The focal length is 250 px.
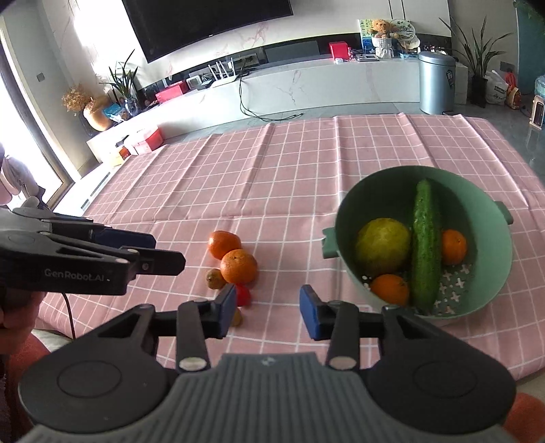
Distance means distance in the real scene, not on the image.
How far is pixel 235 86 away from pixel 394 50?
3.874ft

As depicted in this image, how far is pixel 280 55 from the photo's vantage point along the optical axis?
1.61m

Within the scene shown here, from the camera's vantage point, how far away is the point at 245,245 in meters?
0.37

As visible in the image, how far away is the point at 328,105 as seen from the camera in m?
1.59

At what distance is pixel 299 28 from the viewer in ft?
4.57

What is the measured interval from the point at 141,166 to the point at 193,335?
0.76 m

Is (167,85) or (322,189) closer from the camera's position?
(322,189)

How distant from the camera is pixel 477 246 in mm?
229

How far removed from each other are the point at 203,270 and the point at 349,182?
26.6 centimetres

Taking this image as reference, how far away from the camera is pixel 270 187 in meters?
0.44

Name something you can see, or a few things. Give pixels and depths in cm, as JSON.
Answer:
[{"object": "yellow-green pear", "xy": [382, 246], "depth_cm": 24.0}, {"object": "green colander bowl", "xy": [486, 272], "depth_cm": 19.8}, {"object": "cucumber", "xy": [425, 246], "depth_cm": 23.3}, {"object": "grey bin", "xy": [437, 82], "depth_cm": 107.6}]

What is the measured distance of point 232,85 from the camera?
1579 millimetres

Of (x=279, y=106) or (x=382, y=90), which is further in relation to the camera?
(x=279, y=106)

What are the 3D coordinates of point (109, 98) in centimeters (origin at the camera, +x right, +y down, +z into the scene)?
(-157.1, -129.4, 191.6)

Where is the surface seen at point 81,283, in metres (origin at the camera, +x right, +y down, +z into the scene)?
(-0.096, 0.027, 0.103)

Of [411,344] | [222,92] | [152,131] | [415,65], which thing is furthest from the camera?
[152,131]

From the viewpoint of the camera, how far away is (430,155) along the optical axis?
1.289 ft

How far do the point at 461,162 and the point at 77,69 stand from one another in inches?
120.15
